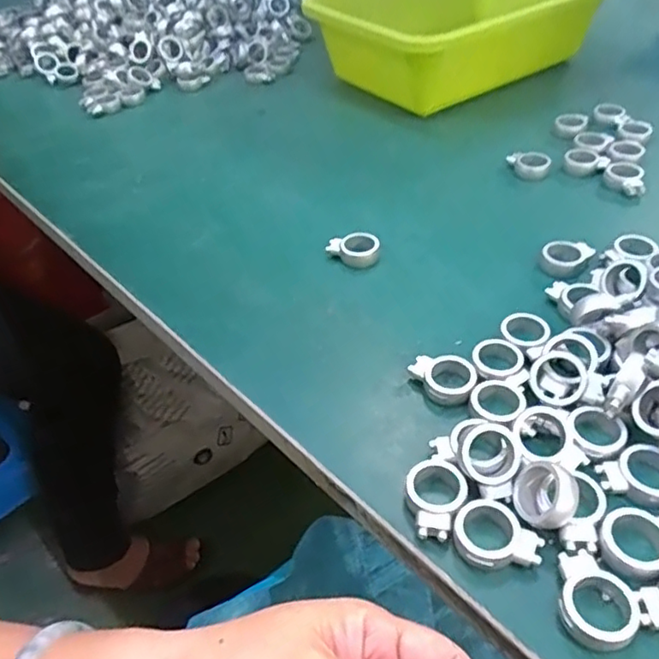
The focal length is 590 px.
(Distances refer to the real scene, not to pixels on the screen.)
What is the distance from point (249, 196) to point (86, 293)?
0.617 metres

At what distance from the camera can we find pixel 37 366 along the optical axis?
0.779m

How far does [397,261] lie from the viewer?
380 millimetres

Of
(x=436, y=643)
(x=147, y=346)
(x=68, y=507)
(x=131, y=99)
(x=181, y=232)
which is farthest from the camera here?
(x=68, y=507)

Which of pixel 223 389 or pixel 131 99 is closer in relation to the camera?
pixel 223 389

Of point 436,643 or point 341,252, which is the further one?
point 341,252

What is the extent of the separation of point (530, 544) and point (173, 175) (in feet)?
1.256

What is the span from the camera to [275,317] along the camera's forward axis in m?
0.344

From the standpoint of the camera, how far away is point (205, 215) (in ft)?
1.425

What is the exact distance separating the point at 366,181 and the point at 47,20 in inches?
18.52

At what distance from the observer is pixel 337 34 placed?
0.529 m

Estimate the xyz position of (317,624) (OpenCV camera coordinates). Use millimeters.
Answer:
(-4, 105, 210)

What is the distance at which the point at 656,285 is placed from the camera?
12.28 inches

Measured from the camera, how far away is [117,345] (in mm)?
852

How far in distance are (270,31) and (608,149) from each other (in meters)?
0.428

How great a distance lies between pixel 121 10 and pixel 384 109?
35.3 centimetres

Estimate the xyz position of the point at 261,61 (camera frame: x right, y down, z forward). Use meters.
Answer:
(-0.074, -0.290, 0.639)

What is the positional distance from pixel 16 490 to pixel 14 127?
2.048 feet

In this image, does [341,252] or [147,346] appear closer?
[341,252]

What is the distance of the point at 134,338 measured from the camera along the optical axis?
2.833 ft

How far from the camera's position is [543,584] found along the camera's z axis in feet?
0.741

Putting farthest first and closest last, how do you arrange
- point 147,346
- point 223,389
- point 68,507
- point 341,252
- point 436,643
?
point 68,507, point 147,346, point 341,252, point 223,389, point 436,643

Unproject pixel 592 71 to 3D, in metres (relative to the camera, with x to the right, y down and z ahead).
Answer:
(0.262, -0.257, 0.589)
